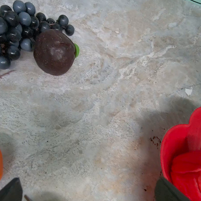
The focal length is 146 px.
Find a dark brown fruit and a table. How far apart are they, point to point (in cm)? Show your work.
Dark brown fruit: pixel (54, 52), depth: about 19.9 cm
Table: pixel (108, 78), depth: about 26.9 cm
Difference across the image: about 8.6 cm
Depth difference = 26.9 - 19.9 = 7.0 cm
Straight-line distance = sqrt(difference across the image^2 + depth difference^2) = sqrt(8.6^2 + 7.0^2) = 11.1 cm
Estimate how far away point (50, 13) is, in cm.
29.5
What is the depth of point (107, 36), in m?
0.308
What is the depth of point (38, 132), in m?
0.206
